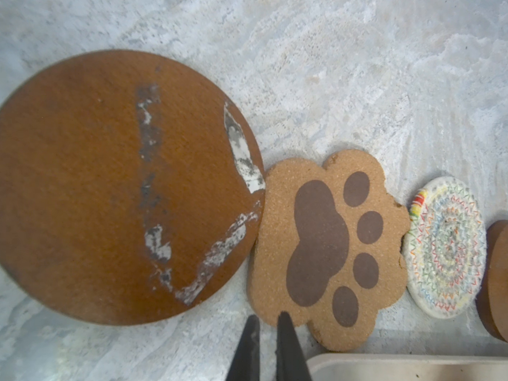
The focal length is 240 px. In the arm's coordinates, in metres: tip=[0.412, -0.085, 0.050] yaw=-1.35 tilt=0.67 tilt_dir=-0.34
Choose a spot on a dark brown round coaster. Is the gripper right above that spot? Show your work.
Dark brown round coaster: pixel (120, 184)
Where the gripper would land: (234, 297)
Offset right in the picture ≈ -0.053 m
Offset up in the picture ≈ 0.053 m
Picture right, in the arm's axes = (cos(yaw), sin(yaw)) = (cos(-1.35), sin(-1.35)) = (0.219, -0.976)
Picture up, in the arm's axes = (-sin(yaw), cos(yaw)) = (0.976, 0.219)
Move = offset right · picture right + offset up · picture up = -0.053 · (0.219, -0.976) + 0.053 · (0.976, 0.219) = (0.040, 0.063) m
Target = tip + move = (0.412, -0.085) + (0.040, 0.063) = (0.452, -0.022) m
Distance to move = √(0.040² + 0.063²) = 0.075 m
Lined up (within 0.02 m)? 0.075 ≥ 0.02, so no
